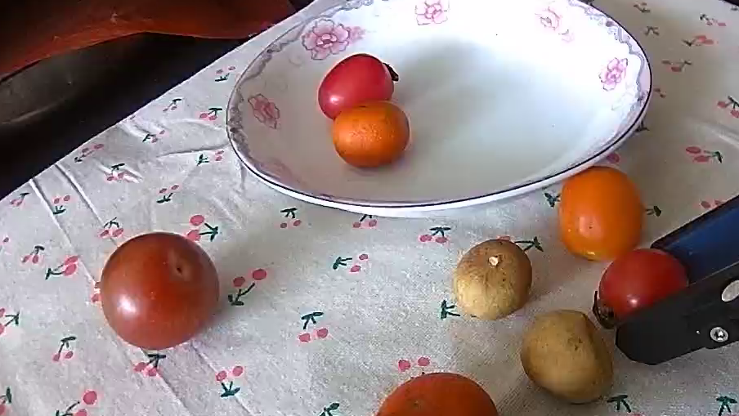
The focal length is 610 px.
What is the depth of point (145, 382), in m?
0.194
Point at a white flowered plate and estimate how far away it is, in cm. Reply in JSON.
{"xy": [553, 59], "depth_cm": 27.7}
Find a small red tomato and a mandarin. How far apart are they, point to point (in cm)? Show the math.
Small red tomato: at (355, 83), depth ~ 25.1 cm
Mandarin: at (369, 133), depth ~ 22.9 cm
Offset across the image ~ 3.1 cm
Depth offset = 25.1 - 22.9 = 2.2 cm
Total distance = sqrt(offset across the image**2 + depth offset**2) = sqrt(3.1**2 + 2.2**2) = 3.8 cm
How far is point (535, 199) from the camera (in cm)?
23.4
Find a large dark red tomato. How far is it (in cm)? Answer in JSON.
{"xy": [158, 290], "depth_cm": 18.0}
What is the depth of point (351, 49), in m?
0.296
